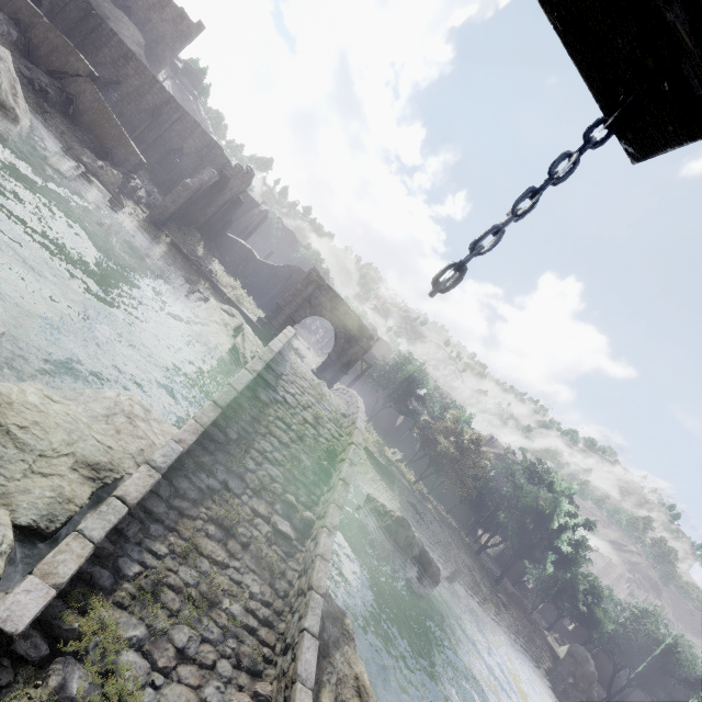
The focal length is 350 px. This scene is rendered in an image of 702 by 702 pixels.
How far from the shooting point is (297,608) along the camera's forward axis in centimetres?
641

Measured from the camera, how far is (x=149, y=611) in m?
4.89

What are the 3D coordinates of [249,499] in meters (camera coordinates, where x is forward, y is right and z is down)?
(7.57, -2.19, 3.21)

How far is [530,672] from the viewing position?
88.1 ft

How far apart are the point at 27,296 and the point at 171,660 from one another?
11.1 m

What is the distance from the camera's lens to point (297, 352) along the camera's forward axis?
30438 mm

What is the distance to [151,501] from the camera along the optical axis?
600cm

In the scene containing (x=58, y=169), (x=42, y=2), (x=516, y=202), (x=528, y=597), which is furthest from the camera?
(x=528, y=597)

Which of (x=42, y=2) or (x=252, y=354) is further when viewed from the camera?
(x=42, y=2)

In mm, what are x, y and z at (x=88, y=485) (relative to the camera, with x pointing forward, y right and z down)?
(5672, -4245, 2171)

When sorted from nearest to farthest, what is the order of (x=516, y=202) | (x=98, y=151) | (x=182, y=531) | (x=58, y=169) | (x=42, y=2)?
(x=516, y=202) → (x=182, y=531) → (x=58, y=169) → (x=98, y=151) → (x=42, y=2)

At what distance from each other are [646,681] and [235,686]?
54.8 metres

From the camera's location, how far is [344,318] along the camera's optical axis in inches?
1077

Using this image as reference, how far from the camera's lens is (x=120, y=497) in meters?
4.98

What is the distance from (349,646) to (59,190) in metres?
23.9

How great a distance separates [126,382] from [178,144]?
3210 cm

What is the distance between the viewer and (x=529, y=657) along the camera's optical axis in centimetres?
2912

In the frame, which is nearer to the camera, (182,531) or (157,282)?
(182,531)

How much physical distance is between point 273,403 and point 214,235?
101ft

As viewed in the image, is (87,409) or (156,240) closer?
(87,409)

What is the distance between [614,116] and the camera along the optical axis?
848 mm

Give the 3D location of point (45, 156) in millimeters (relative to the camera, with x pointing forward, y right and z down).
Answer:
(19594, -17053, -10868)

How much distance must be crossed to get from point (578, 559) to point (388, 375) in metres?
25.4
